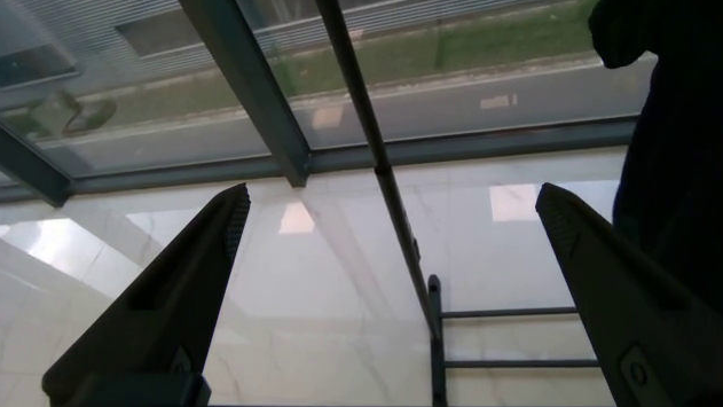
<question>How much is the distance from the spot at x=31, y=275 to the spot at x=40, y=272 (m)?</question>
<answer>approx. 0.045 m</answer>
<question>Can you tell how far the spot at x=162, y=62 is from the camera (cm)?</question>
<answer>approx. 137.8 cm</answer>
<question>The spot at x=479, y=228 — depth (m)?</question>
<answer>approx. 1.270 m</answer>
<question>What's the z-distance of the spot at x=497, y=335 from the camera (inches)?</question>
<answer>approx. 41.5 in</answer>
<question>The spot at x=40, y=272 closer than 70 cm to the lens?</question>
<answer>no</answer>
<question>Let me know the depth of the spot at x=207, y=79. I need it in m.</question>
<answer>approx. 1.416 m</answer>
